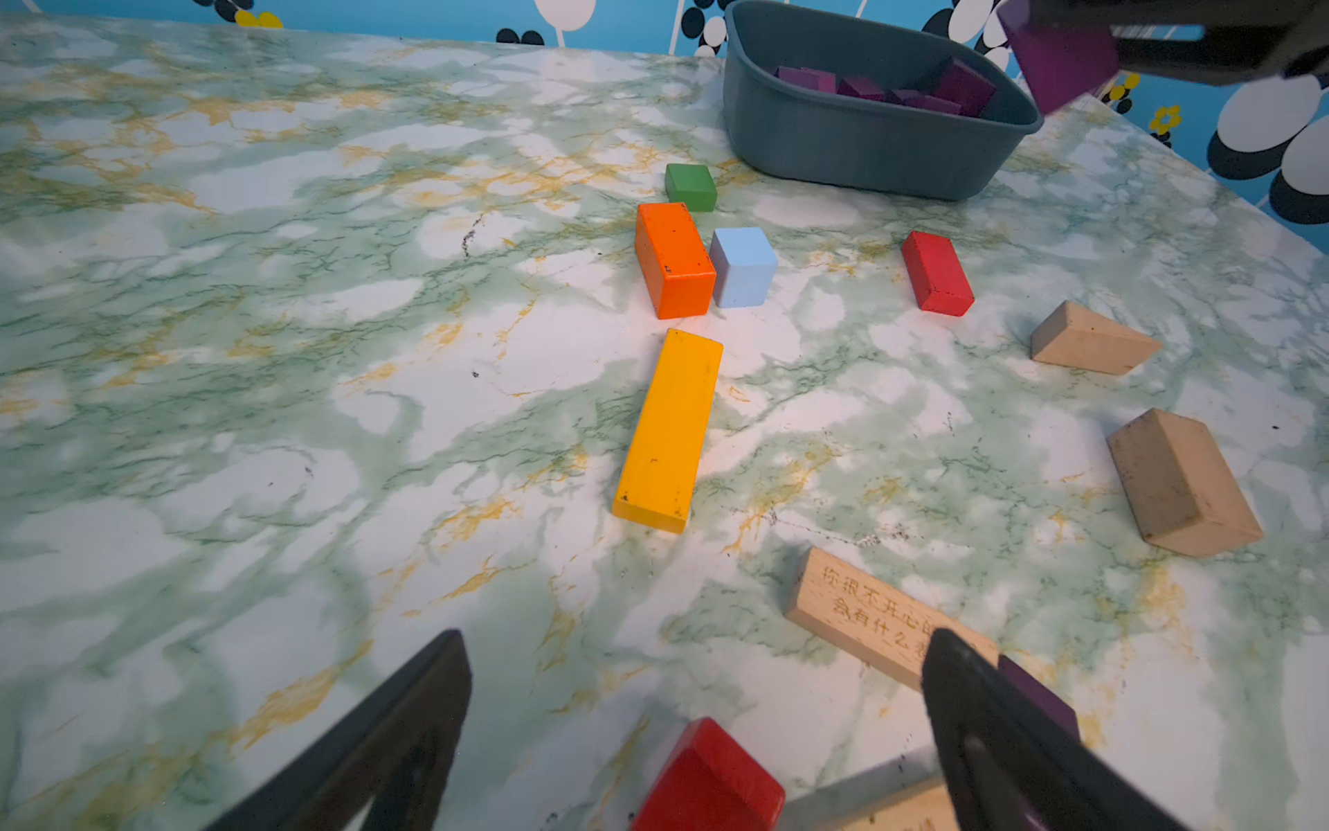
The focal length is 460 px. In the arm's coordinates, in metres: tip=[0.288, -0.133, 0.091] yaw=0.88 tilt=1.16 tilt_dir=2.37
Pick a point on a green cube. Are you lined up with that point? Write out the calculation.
Green cube: at (689, 185)
Spot straight below the gripper: (645, 709)
Gap right in the picture ≈ 0.012 m
Gap up in the picture ≈ 0.277 m
Picture right, in the arm's axes = (cos(yaw), sin(yaw)) = (cos(0.88), sin(0.88)) = (0.637, 0.771)
Picture up, in the arm's axes = (-sin(yaw), cos(yaw)) = (-0.771, 0.637)
Move = gap right × picture right + gap up × picture up = 0.012 × (0.637, 0.771) + 0.277 × (-0.771, 0.637) = (-0.206, 0.186) m
New position = tip + move = (0.288, -0.133) + (-0.206, 0.186) = (0.082, 0.053) m
Length of the move = √((-0.206)² + 0.186²) = 0.278 m
Lined up (within 0.02 m)? 0.278 ≥ 0.02, so no
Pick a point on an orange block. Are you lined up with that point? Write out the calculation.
Orange block: at (671, 255)
Spot straight below the gripper: (645, 709)
Gap right in the picture ≈ 0.000 m
Gap up in the picture ≈ 0.187 m
Picture right, in the arm's axes = (cos(yaw), sin(yaw)) = (cos(0.88), sin(0.88)) = (0.637, 0.771)
Picture up, in the arm's axes = (-sin(yaw), cos(yaw)) = (-0.771, 0.637)
Move = gap right × picture right + gap up × picture up = 0.000 × (0.637, 0.771) + 0.187 × (-0.771, 0.637) = (-0.144, 0.119) m
New position = tip + move = (0.288, -0.133) + (-0.144, 0.119) = (0.144, -0.014) m
Length of the move = √((-0.144)² + 0.119²) = 0.187 m
Lined up (within 0.02 m)? 0.187 ≥ 0.02, so no
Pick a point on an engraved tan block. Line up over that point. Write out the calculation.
Engraved tan block: at (1188, 503)
Spot straight below the gripper: (645, 709)
Gap right in the picture ≈ 0.242 m
Gap up in the picture ≈ 0.074 m
Picture right, in the arm's axes = (cos(yaw), sin(yaw)) = (cos(0.88), sin(0.88)) = (0.637, 0.771)
Picture up, in the arm's axes = (-sin(yaw), cos(yaw)) = (-0.771, 0.637)
Move = gap right × picture right + gap up × picture up = 0.242 × (0.637, 0.771) + 0.074 × (-0.771, 0.637) = (0.097, 0.234) m
New position = tip + move = (0.288, -0.133) + (0.097, 0.234) = (0.385, 0.101) m
Length of the move = √(0.097² + 0.234²) = 0.253 m
Lined up before the move (within 0.02 m)? 0.253 ≥ 0.02, so no
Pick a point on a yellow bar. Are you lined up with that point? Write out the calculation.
Yellow bar: at (653, 500)
Spot straight below the gripper: (645, 709)
Gap right in the picture ≈ -0.002 m
Gap up in the picture ≈ 0.064 m
Picture right, in the arm's axes = (cos(yaw), sin(yaw)) = (cos(0.88), sin(0.88)) = (0.637, 0.771)
Picture up, in the arm's axes = (-sin(yaw), cos(yaw)) = (-0.771, 0.637)
Move = gap right × picture right + gap up × picture up = -0.002 × (0.637, 0.771) + 0.064 × (-0.771, 0.637) = (-0.051, 0.039) m
New position = tip + move = (0.288, -0.133) + (-0.051, 0.039) = (0.237, -0.094) m
Length of the move = √((-0.051)² + 0.039²) = 0.064 m
Lined up (within 0.02 m)? 0.064 ≥ 0.02, so no
